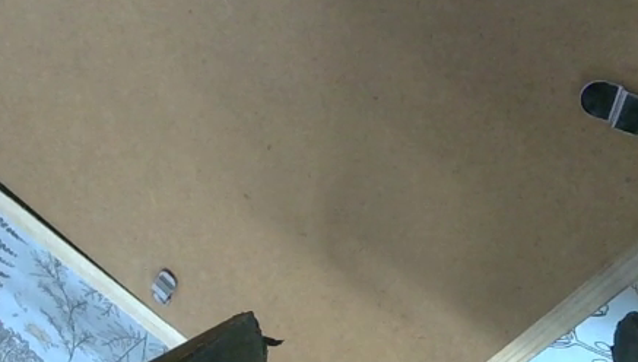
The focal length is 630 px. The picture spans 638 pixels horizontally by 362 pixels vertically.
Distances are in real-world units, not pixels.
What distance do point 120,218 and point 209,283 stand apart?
38 millimetres

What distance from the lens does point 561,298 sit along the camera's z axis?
0.14 m

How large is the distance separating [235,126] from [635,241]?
0.11m

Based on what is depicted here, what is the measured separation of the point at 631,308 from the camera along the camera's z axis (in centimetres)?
15.8

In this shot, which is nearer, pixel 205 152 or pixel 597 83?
pixel 597 83

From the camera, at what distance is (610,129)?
120 mm

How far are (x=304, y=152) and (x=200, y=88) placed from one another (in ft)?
0.11

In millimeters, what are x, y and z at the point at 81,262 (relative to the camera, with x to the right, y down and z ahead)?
(-91, 33, 265)

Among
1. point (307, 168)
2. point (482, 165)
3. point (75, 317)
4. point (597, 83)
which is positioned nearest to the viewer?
point (597, 83)

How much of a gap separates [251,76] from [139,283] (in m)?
0.12

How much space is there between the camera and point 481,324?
0.16 meters

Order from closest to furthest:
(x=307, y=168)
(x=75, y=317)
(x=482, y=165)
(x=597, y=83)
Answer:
1. (x=597, y=83)
2. (x=482, y=165)
3. (x=307, y=168)
4. (x=75, y=317)

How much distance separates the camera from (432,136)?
0.475 feet

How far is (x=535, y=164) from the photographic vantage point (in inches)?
5.22

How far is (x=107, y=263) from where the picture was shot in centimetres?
25.4

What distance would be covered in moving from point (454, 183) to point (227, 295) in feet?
0.34

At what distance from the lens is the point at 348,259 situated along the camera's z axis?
0.583 feet

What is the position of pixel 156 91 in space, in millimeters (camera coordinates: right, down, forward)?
(-43, -24, 189)

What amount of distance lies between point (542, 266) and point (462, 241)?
21mm

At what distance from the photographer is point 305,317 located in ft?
0.66

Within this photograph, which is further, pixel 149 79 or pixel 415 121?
pixel 149 79

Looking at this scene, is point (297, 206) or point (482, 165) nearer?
point (482, 165)

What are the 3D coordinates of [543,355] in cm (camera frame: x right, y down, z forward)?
(6.9, 5.4, 18.4)
